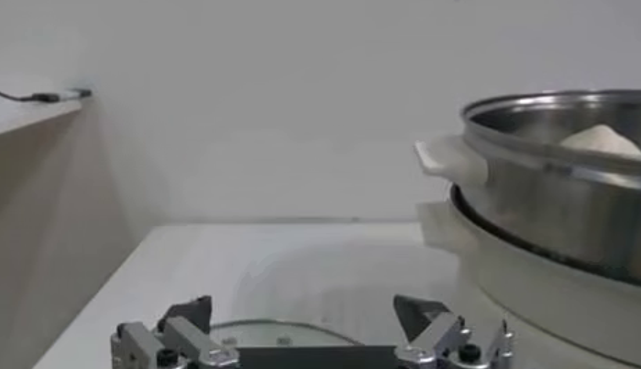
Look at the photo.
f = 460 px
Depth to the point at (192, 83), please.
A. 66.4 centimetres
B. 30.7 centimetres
A.
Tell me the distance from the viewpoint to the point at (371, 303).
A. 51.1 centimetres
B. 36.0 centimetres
A.
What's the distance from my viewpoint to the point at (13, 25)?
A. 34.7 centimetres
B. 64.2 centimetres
B.
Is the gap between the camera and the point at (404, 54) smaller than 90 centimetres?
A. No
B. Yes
B.
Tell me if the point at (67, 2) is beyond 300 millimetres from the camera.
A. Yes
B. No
A.
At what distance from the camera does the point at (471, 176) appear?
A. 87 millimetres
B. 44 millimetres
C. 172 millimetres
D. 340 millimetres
D.
